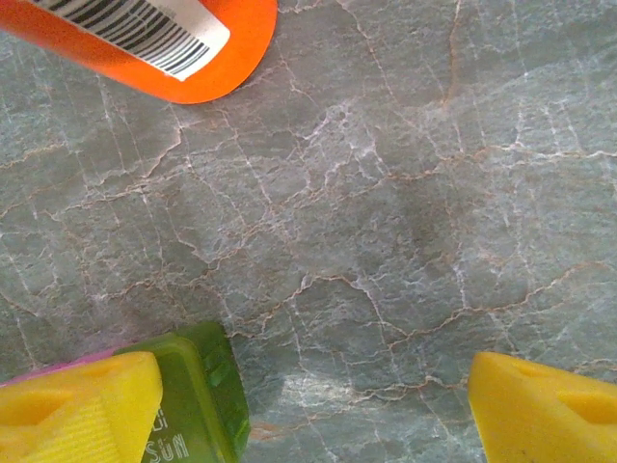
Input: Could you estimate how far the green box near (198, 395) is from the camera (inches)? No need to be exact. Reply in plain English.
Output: Depth: 4 in.
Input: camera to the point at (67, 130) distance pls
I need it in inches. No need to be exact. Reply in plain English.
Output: Depth: 5 in.
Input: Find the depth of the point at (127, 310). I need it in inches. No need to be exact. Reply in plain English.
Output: Roughly 5 in from the viewpoint.
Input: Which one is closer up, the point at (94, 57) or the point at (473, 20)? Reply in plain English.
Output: The point at (94, 57) is nearer the lens.
